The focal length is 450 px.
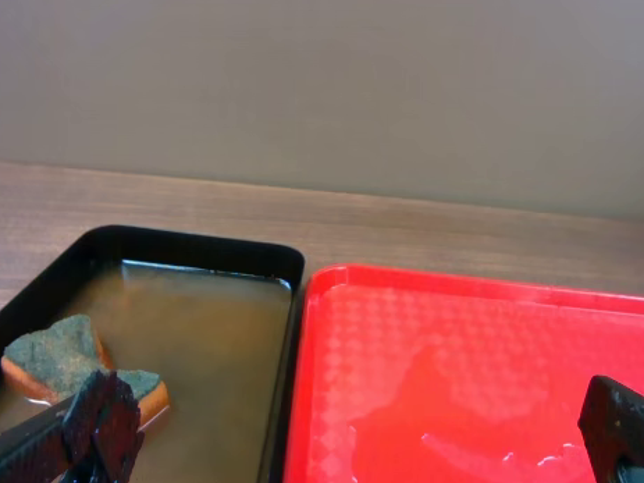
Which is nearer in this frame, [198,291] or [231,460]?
[231,460]

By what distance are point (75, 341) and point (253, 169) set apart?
1.164ft

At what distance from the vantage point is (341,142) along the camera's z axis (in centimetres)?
58.9

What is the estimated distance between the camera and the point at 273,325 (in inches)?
14.29

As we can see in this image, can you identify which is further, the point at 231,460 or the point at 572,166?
the point at 572,166

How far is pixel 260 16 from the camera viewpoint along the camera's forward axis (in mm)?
510

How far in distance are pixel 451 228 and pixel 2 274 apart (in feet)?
1.512

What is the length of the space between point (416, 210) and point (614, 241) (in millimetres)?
281

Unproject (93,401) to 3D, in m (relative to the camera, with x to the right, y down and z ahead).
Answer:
(-0.041, 0.029, 0.085)

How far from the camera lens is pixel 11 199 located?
50.0 cm

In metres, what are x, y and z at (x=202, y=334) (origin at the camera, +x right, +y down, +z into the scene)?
(-0.089, 0.070, 0.346)

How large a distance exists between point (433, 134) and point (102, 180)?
41.8cm

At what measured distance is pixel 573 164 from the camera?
62.3cm

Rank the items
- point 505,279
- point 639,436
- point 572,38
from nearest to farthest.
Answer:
1. point 639,436
2. point 505,279
3. point 572,38

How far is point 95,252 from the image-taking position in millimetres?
395

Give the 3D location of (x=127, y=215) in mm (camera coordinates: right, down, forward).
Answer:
(-206, -28, 499)

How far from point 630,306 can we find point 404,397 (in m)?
0.288

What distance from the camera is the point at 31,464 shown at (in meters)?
0.070

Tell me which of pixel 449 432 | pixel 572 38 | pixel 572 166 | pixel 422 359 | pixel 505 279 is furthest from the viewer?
pixel 572 166

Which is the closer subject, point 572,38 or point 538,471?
point 538,471

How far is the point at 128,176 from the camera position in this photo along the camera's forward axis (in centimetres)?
58.2

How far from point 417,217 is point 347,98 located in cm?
17.5

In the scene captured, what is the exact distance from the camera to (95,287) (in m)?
0.382
